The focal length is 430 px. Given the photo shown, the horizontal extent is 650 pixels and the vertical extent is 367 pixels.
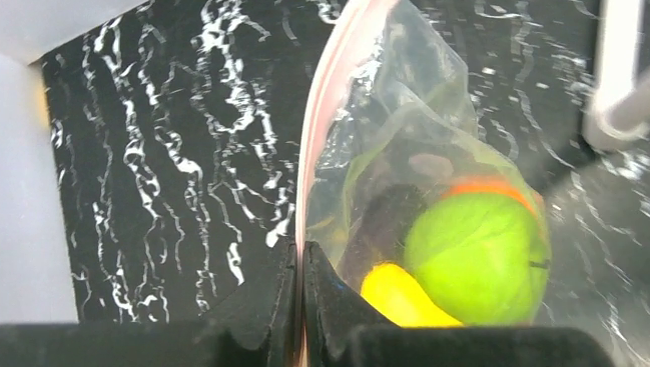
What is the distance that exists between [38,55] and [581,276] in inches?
26.89

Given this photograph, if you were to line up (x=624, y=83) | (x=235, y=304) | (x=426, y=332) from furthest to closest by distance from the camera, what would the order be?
(x=624, y=83)
(x=235, y=304)
(x=426, y=332)

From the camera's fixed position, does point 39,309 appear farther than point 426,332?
Yes

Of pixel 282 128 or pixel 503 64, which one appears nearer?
pixel 503 64

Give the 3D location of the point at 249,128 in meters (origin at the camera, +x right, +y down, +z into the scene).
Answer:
(-0.081, -0.059, 0.467)

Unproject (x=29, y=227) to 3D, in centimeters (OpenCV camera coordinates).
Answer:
(-34.7, 5.2, 48.7)

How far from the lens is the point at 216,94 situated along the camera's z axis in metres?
0.486

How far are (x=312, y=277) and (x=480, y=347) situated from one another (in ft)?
0.250

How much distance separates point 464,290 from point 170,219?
1.114ft

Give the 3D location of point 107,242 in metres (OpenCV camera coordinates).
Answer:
(-0.249, 0.068, 0.482)

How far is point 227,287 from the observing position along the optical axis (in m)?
0.436

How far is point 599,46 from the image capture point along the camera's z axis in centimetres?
39.8

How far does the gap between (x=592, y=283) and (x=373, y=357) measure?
1.311ft

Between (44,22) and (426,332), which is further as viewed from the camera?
(44,22)

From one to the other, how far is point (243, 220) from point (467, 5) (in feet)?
1.017

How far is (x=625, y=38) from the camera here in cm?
37.2

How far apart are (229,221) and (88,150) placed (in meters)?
0.214

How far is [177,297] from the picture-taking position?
447 mm

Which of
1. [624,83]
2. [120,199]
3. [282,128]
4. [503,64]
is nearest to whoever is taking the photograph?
[624,83]

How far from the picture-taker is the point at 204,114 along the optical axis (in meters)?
0.485

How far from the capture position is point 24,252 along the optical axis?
47.1 centimetres

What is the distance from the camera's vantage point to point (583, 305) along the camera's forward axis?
14.15 inches

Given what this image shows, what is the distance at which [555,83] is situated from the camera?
1.317ft
